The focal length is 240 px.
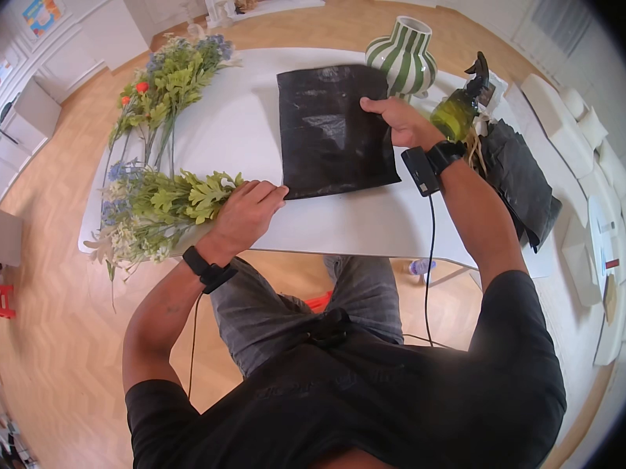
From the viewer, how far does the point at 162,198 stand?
1.010 feet

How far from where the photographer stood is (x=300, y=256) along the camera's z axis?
112.2cm

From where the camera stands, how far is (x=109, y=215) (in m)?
0.277

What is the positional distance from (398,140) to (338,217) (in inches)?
6.52

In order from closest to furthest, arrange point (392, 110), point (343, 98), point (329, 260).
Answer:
1. point (392, 110)
2. point (343, 98)
3. point (329, 260)

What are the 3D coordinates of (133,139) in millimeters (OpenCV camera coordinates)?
(-420, -229, 421)

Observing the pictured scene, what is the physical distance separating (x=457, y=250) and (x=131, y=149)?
73.1 cm

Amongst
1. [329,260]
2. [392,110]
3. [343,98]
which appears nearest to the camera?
[392,110]

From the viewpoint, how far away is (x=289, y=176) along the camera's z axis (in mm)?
419

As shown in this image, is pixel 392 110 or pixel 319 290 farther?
pixel 319 290

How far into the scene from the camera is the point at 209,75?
0.431 m

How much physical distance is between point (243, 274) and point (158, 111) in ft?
1.455

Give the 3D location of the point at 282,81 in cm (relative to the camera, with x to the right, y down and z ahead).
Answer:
(-5.6, -30.8, 41.1)

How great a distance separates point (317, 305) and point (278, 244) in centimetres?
61.1

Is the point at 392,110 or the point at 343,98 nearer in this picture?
the point at 392,110

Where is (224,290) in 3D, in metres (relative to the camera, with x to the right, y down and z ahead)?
(-0.211, 0.137, 0.544)

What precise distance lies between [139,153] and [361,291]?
59.9cm

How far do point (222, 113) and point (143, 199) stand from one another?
26.3 centimetres

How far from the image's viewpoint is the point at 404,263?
43.25 inches

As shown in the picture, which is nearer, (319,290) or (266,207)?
(266,207)

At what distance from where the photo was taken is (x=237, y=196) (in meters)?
0.333

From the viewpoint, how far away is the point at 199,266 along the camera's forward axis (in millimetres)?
310

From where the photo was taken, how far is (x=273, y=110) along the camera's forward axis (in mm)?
450
